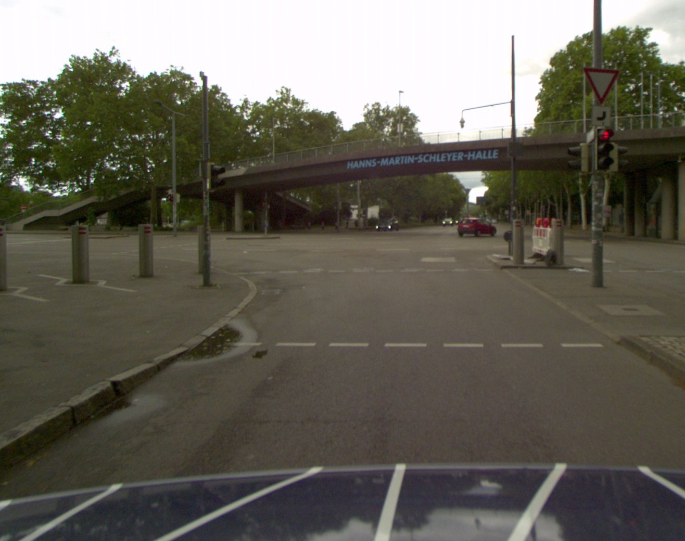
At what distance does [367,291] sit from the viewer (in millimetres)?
10912

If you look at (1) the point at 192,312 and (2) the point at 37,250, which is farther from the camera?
(2) the point at 37,250

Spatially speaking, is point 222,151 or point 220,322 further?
point 222,151

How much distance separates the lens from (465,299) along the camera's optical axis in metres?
9.31

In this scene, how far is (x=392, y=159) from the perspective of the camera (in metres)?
34.7

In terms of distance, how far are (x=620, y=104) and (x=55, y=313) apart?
149 ft

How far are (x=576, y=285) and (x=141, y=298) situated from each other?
9.26 metres

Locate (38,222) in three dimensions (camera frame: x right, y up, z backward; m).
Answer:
(-29.38, 4.99, -50.92)

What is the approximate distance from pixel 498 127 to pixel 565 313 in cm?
2666

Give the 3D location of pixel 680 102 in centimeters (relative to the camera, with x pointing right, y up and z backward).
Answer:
(3458, 1702, -4296)

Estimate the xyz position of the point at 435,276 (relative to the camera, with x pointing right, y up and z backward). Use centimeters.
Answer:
(265, -14, -1286)

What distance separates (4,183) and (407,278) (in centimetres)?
5664

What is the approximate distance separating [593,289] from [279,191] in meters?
45.6

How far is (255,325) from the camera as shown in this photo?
26.5 feet

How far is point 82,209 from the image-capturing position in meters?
50.9

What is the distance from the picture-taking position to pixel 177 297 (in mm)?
10394

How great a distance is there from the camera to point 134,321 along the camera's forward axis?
27.1 feet

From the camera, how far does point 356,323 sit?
776 cm

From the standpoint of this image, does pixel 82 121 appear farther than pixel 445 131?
Yes

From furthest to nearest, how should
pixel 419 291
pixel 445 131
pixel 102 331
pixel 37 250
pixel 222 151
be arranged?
pixel 222 151 → pixel 445 131 → pixel 37 250 → pixel 419 291 → pixel 102 331

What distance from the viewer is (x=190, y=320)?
839 cm

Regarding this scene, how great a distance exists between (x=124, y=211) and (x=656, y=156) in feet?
173

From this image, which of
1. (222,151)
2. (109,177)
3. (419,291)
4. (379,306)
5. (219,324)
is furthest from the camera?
(222,151)
